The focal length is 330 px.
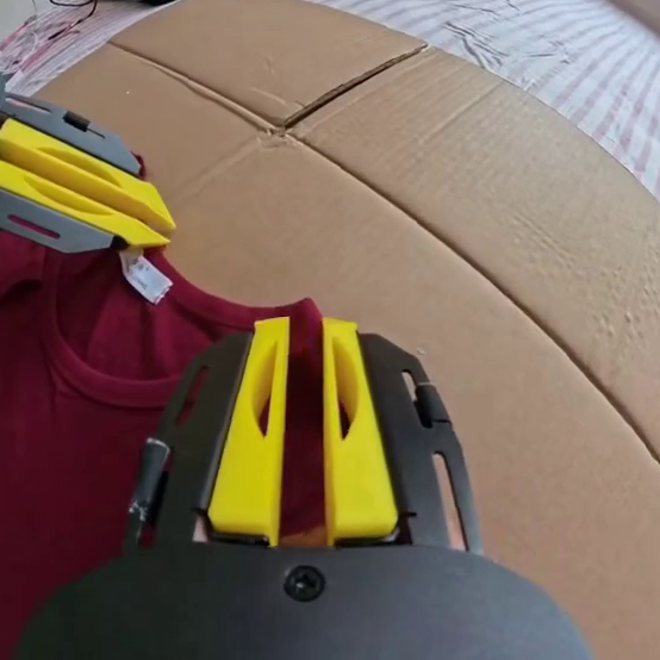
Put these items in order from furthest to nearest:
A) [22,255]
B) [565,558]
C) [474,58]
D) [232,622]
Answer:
[474,58], [22,255], [565,558], [232,622]

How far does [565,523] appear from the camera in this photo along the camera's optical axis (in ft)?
0.635

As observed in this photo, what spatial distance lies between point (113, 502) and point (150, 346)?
0.390 ft

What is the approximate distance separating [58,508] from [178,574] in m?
0.248

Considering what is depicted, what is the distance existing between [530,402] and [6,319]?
0.466m

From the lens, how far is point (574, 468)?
0.206m

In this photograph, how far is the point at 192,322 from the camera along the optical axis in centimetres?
23.1

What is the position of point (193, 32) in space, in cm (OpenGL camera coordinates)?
(-21.8, 50.0, -39.8)

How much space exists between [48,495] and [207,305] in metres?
0.203

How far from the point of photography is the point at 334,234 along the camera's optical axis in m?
0.264

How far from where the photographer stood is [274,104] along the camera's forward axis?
12.53 inches

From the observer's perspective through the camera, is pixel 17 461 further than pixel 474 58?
No

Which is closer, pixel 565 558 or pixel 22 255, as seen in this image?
pixel 565 558

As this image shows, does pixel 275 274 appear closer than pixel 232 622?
No

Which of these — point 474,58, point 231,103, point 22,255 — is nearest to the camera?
point 22,255

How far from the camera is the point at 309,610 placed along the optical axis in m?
0.041

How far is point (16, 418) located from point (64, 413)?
0.205 ft

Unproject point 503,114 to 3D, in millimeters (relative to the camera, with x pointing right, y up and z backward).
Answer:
(205, 245, -314)

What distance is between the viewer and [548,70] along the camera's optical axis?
0.407 metres

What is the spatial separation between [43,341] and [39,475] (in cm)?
11.4

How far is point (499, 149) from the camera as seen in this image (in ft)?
0.970

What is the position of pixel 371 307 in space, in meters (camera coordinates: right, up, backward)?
(0.030, 0.016, -0.244)

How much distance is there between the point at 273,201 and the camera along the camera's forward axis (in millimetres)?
275
